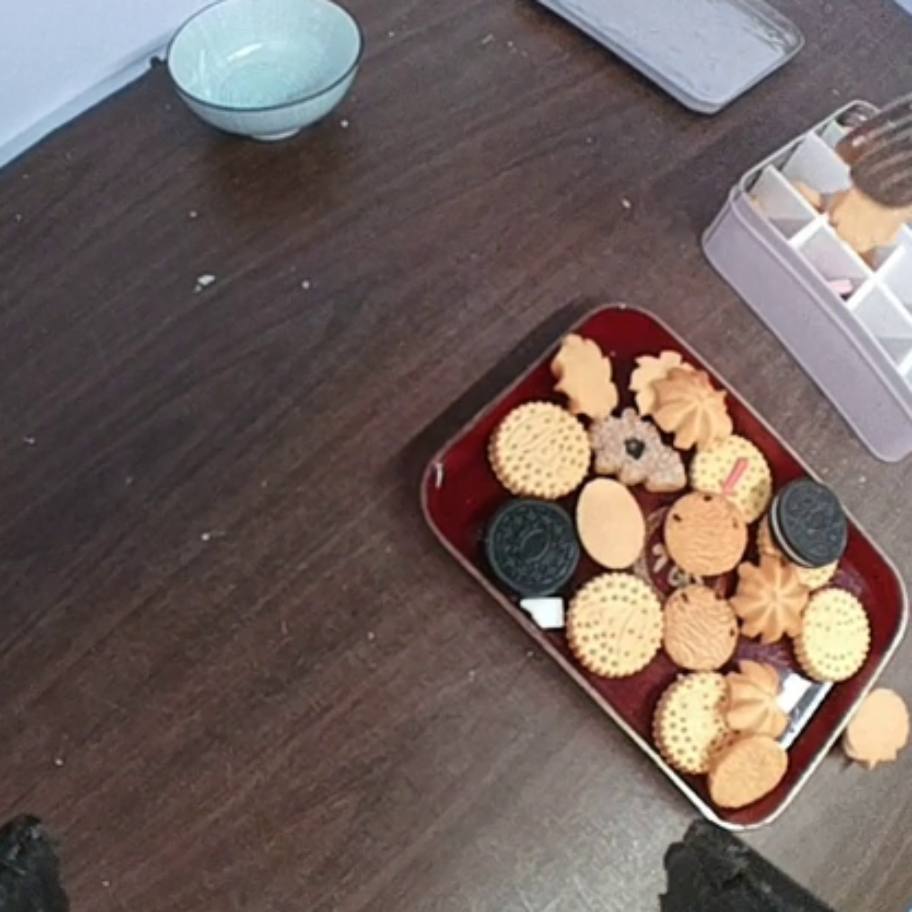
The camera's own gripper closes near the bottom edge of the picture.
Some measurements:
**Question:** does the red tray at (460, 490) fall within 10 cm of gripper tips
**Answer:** no

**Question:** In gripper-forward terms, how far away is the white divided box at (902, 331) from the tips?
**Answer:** approximately 10.8 in

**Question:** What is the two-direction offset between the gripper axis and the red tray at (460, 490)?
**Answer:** right 1.8 in, then down 2.2 in

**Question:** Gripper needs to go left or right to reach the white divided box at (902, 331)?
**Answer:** right

